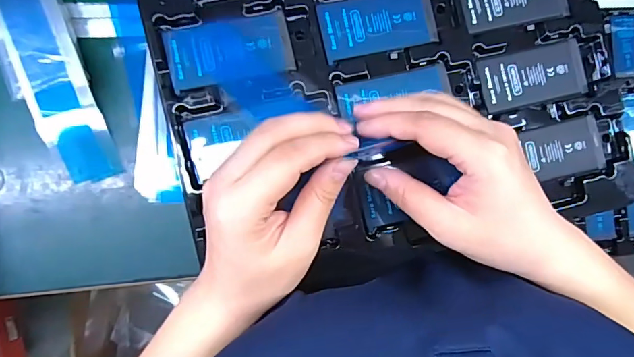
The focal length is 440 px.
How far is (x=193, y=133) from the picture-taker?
0.32 meters

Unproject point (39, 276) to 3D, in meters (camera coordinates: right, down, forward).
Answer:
(-0.316, 0.113, 0.557)

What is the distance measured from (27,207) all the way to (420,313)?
510mm

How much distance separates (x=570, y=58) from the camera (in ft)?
1.04

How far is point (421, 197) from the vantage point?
0.816 feet

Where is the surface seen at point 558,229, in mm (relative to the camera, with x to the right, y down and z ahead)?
(145, 31, 245)

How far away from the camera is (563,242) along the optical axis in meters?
0.24

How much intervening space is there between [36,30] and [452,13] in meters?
0.46

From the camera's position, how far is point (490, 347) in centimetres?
18.8

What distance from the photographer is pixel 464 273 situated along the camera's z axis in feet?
0.85

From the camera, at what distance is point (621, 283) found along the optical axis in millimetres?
254

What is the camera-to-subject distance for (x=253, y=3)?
0.31 m

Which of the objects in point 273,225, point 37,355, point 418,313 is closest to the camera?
point 418,313

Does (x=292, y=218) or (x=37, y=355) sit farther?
(x=37, y=355)

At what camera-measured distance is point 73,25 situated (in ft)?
1.80

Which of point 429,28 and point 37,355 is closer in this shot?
point 429,28

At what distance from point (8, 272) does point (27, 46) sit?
261 millimetres

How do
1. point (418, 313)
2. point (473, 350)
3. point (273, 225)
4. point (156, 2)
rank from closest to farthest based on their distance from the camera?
1. point (473, 350)
2. point (418, 313)
3. point (273, 225)
4. point (156, 2)

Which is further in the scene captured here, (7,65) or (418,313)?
(7,65)

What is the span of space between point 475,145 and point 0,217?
0.56 m

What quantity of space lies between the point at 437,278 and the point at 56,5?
0.52 meters

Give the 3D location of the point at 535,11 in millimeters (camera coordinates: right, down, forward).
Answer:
(170, -129, 314)

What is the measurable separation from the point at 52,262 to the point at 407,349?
49.7cm
